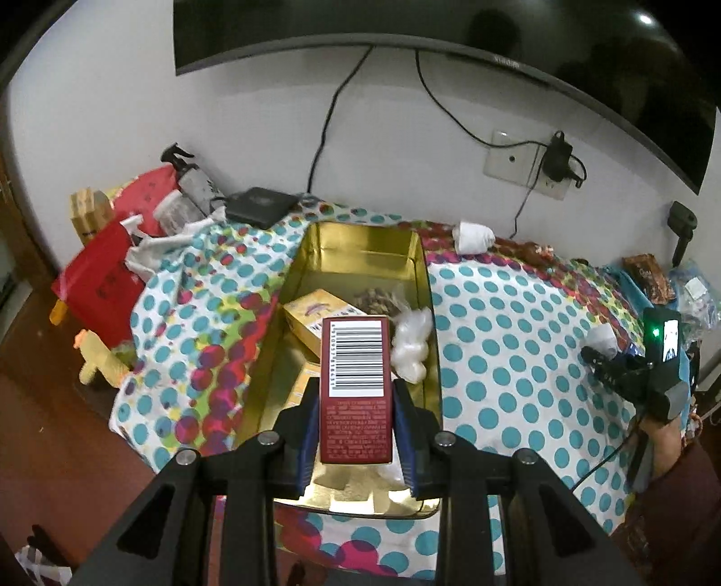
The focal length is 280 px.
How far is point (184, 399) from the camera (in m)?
0.241
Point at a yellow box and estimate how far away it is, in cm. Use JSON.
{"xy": [306, 314], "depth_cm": 26.4}
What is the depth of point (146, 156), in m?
0.447
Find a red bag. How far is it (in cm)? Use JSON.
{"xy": [148, 190], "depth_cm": 41.7}
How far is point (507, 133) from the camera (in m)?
0.325
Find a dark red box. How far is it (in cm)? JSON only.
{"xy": [356, 391], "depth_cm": 10.2}
